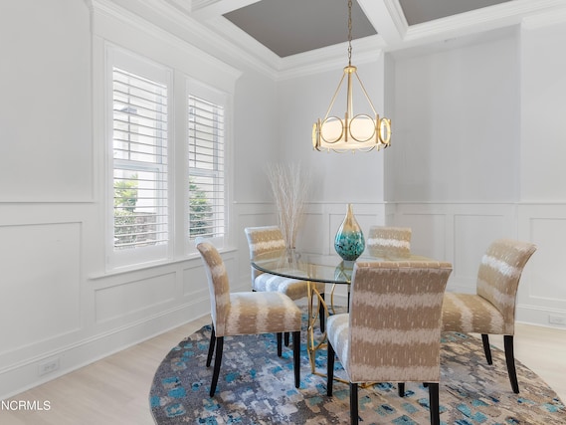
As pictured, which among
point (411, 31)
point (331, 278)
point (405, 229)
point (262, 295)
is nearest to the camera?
point (331, 278)

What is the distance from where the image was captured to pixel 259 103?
4.41m

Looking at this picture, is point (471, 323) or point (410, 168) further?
point (410, 168)

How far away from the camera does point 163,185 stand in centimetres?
313

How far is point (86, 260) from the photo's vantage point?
8.26 feet

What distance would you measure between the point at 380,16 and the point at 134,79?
2320 millimetres

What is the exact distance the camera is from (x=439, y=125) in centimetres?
422

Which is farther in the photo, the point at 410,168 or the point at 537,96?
the point at 410,168

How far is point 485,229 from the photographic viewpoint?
3967 mm

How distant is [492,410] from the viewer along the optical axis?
1950 millimetres

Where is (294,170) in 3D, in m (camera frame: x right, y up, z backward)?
(0.16, 0.56, -4.58)

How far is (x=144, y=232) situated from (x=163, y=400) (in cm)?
141

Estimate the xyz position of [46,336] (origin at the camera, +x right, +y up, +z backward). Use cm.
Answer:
(-158, -83, -228)

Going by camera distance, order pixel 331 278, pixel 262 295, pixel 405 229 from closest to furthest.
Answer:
1. pixel 331 278
2. pixel 262 295
3. pixel 405 229

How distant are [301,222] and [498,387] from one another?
2764 mm

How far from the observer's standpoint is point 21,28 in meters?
2.13

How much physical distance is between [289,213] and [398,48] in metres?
2.29

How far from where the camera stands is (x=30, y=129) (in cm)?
218

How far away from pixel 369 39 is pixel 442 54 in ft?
3.18

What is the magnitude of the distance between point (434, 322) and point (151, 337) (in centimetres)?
239

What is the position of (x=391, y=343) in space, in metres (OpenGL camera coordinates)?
(0.50, -0.61, -1.59)

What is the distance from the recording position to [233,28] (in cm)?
364
